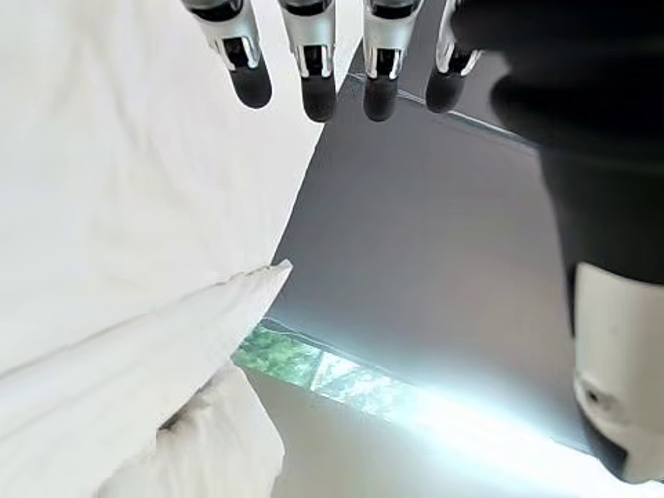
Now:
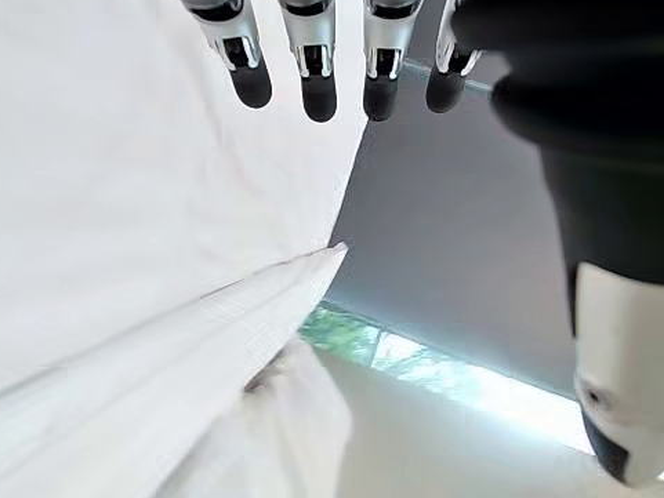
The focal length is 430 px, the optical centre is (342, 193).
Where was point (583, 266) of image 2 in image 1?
on the gripper
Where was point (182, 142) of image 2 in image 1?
[82, 149]
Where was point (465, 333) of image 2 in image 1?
[408, 355]
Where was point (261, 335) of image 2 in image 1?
[185, 366]
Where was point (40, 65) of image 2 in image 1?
out of view
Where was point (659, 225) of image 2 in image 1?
on the gripper
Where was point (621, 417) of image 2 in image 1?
on the gripper
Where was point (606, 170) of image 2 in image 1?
on the gripper
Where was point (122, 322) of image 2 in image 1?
out of view
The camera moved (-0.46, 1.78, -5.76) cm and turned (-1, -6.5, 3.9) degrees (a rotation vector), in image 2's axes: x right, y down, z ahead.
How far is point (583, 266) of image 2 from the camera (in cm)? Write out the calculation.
Same point in image 1: it moves with the camera, so can't triangulate
Estimated depth: about 7.0 cm
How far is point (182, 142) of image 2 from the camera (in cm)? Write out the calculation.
Same point in image 1: (82, 149)
Lens distortion: small
Without the rotation = (82, 149) rotated by (1, 6.5, -3.9) degrees = (142, 159)
Disparity in x = 142 - 182 = -40 px
Pixels from centre = 142 - 342 = -200 px
Depth = (focal length * move right - pixels from centre * move ahead) / disparity = (430 * (-0.46) - (-200) * (-5.76)) / (-40) = (-197.8 - 1152) / (-40) = -1349.8 / (-40) = 33.7 cm
